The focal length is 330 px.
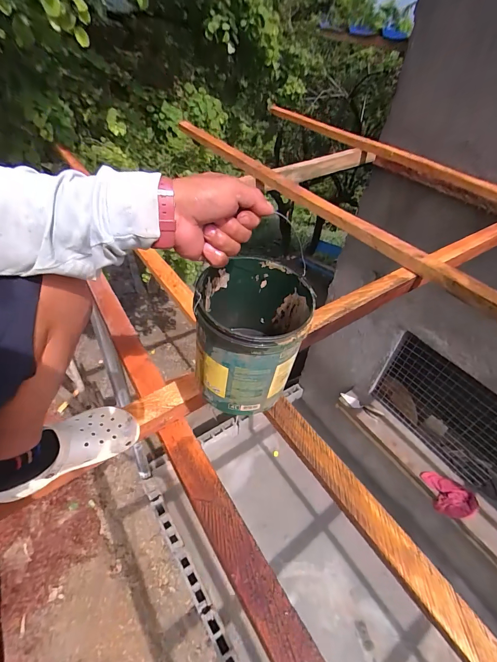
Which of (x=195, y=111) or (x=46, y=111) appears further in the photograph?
(x=195, y=111)

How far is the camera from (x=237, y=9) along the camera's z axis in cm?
191.3

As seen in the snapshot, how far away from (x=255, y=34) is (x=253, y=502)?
10.728ft

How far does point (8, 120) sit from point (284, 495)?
2932mm

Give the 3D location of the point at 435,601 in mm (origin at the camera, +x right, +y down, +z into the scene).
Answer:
(269, 389, 469)

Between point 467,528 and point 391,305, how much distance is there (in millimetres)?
1365

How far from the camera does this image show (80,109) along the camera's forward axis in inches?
72.48

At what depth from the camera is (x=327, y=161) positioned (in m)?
1.66

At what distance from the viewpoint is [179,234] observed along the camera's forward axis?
33.2cm

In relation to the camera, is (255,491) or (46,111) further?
(255,491)

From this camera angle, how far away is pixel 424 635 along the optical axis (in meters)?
2.03

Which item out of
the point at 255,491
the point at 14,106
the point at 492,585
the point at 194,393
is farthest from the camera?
the point at 255,491

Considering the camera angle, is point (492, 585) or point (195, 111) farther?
point (195, 111)

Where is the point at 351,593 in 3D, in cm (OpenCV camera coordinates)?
(70.4, 179.9, 223.8)

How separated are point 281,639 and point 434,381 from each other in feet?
6.13

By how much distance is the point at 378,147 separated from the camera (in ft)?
5.30

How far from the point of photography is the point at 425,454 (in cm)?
218.4

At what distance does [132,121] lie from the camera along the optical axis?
2261 millimetres

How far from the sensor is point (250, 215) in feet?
1.19

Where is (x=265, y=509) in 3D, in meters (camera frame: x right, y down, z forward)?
(0.135, 1.385, 2.529)

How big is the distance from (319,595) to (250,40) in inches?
149.26

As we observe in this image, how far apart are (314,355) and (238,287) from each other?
2.35 m

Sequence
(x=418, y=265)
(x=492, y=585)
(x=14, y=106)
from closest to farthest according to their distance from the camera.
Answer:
1. (x=418, y=265)
2. (x=14, y=106)
3. (x=492, y=585)
